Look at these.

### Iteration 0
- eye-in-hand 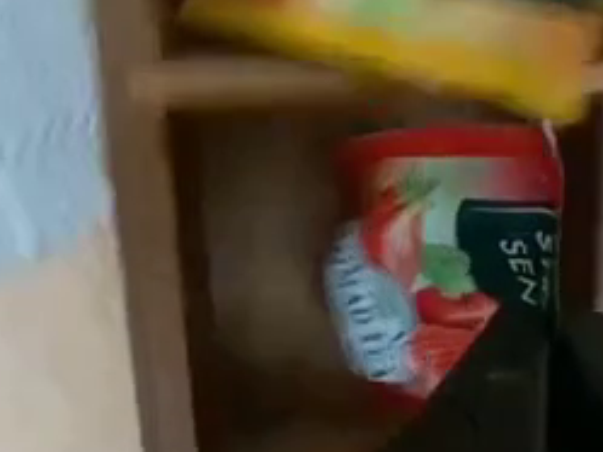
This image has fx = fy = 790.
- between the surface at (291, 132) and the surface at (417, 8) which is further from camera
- For the surface at (291, 132) versus the surface at (417, 8), the deeper object is the surface at (291, 132).
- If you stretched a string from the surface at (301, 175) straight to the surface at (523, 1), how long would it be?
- The distance from the surface at (301, 175) to the surface at (523, 1) is 69mm.
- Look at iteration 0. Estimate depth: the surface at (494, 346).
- The surface at (494, 346) has a depth from the camera of 85mm.
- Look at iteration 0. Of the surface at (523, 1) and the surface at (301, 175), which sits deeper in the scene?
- Seen from the camera, of the surface at (523, 1) and the surface at (301, 175) the further one is the surface at (301, 175).

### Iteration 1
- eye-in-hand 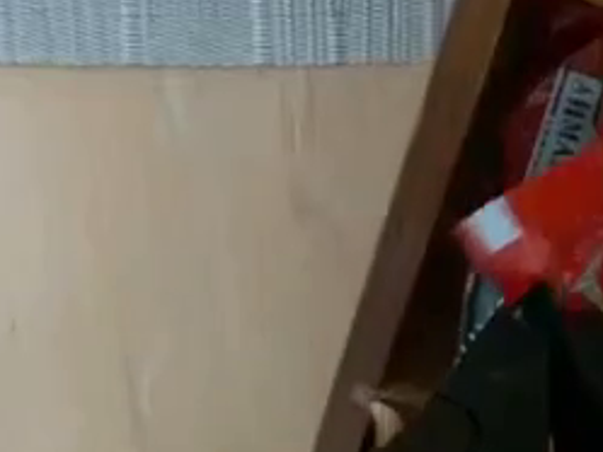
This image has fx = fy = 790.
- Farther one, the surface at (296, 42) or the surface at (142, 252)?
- Of the surface at (296, 42) and the surface at (142, 252), the one with the larger depth is the surface at (142, 252).
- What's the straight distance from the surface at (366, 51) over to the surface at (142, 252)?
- As the crow flies, the surface at (366, 51) to the surface at (142, 252) is 72mm.
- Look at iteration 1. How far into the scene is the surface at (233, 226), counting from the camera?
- From where the picture was taken, the surface at (233, 226) is about 185mm away.

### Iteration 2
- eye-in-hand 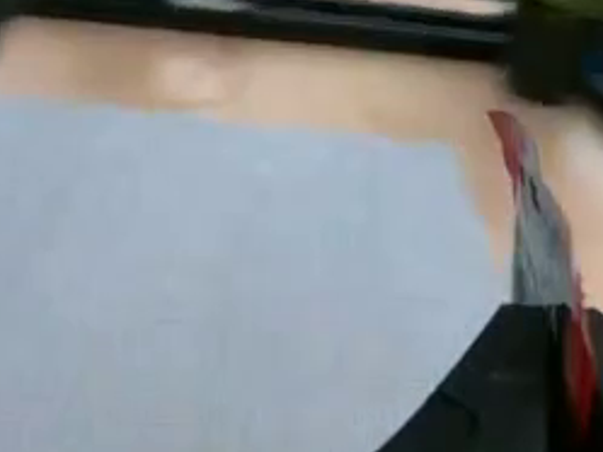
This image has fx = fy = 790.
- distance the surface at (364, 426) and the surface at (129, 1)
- The 3D distance between the surface at (364, 426) and the surface at (129, 1) comes to 414mm.
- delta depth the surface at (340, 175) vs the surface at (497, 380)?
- The extra depth of the surface at (340, 175) over the surface at (497, 380) is 386mm.

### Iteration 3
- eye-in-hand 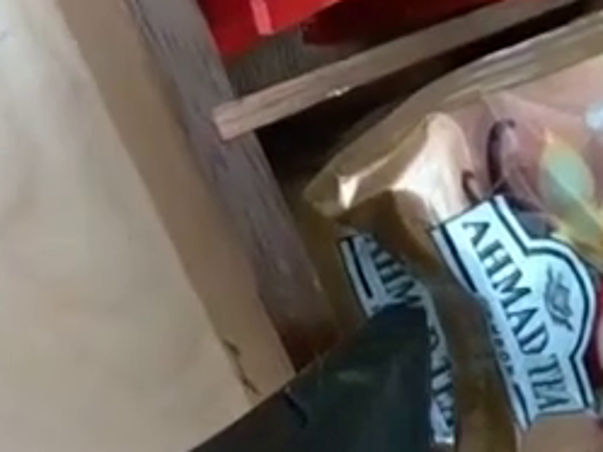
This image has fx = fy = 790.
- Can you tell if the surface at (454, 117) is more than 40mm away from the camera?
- Yes.
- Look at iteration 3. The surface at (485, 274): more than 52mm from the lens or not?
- Yes.
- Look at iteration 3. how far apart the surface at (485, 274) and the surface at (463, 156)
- The direct distance between the surface at (485, 274) and the surface at (463, 156) works out to 15mm.

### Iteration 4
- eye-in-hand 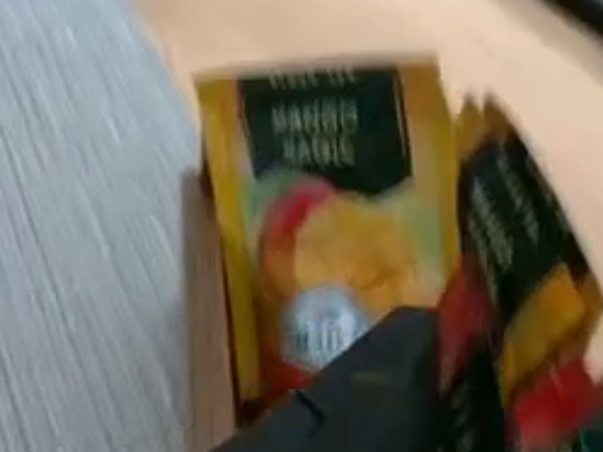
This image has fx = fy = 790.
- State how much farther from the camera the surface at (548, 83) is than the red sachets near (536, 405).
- The offset in depth of the surface at (548, 83) relative to the red sachets near (536, 405) is 204mm.
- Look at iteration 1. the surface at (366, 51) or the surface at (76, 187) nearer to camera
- Of the surface at (366, 51) and the surface at (76, 187), the one in front from the camera's view is the surface at (366, 51).
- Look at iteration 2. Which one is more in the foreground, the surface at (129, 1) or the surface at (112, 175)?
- Of the surface at (129, 1) and the surface at (112, 175), the shallower in depth is the surface at (112, 175).
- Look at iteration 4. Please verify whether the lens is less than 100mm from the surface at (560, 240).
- No.
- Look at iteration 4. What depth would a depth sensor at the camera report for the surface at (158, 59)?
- From the lens, the surface at (158, 59) is about 311mm away.
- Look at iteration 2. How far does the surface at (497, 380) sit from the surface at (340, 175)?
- Between the surface at (340, 175) and the surface at (497, 380), the distance is 388mm.
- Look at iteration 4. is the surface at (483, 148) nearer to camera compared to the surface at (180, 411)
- Yes.
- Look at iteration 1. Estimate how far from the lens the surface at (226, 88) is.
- The depth of the surface at (226, 88) is 176mm.
